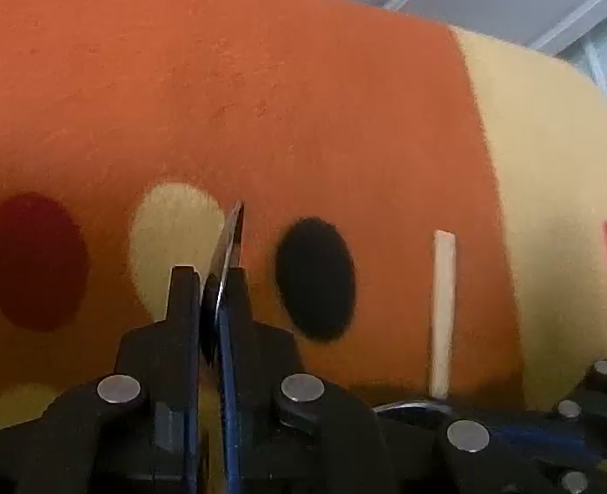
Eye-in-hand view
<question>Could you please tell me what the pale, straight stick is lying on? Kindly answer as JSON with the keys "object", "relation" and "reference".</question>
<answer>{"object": "pale stick", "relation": "on", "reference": "orange cloth"}</answer>
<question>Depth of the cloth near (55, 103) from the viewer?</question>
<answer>13.4 cm</answer>
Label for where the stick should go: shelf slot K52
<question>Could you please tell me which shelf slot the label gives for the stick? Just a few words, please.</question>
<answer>K52</answer>
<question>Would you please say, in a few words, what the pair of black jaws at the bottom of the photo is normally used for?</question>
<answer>Gripping and holding things</answer>
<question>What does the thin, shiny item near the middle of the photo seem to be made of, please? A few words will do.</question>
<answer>Shiny metal</answer>
